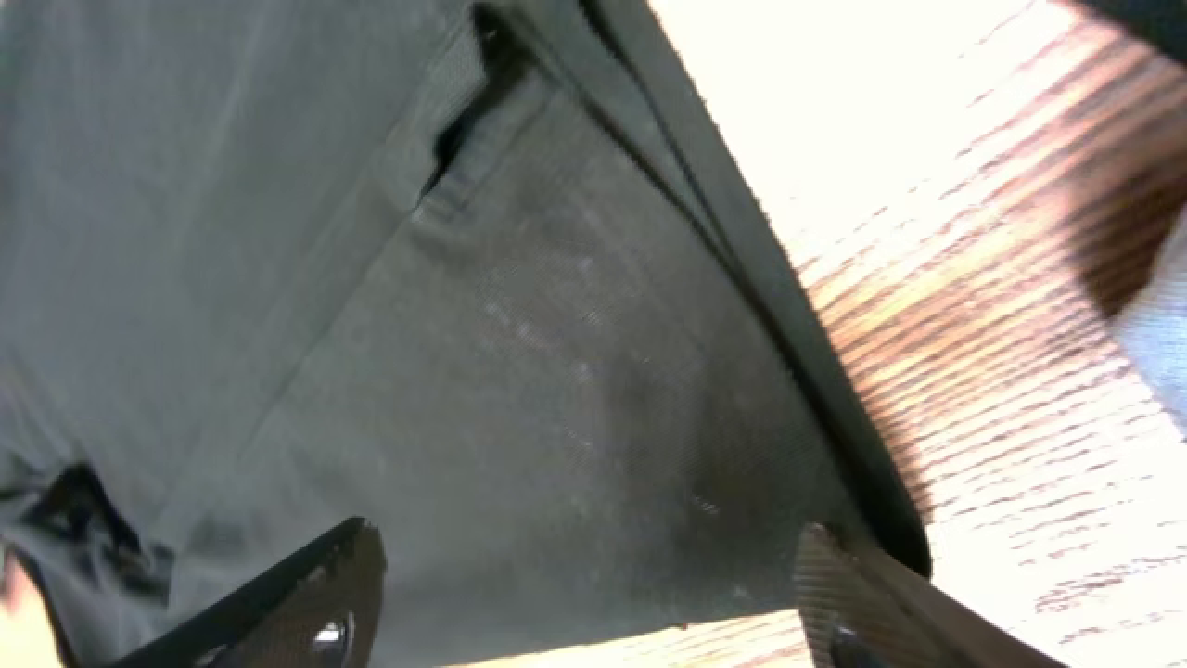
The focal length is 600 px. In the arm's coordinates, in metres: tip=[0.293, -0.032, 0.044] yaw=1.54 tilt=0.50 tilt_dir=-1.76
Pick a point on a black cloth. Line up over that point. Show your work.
Black cloth: pixel (401, 295)
Spot straight below the gripper: (700, 412)
Gap right in the image ≈ -0.093 m
Gap up in the image ≈ 0.013 m
Image right, in the arm's axes = (cos(yaw), sin(yaw)) = (cos(1.54), sin(1.54)) = (0.031, 1.000)
Image up, in the arm's axes = (-sin(yaw), cos(yaw)) = (-1.000, 0.031)
Move = gap right · image right + gap up · image up = -0.093 · (0.031, 1.000) + 0.013 · (-1.000, 0.031) = (-0.016, -0.093) m
New position = tip + move = (0.293, -0.032) + (-0.016, -0.093) = (0.277, -0.125) m
Length of the move = √((-0.016)² + (-0.093)²) = 0.094 m
Already lined up (within 0.02 m)? 0.094 ≥ 0.02, so no
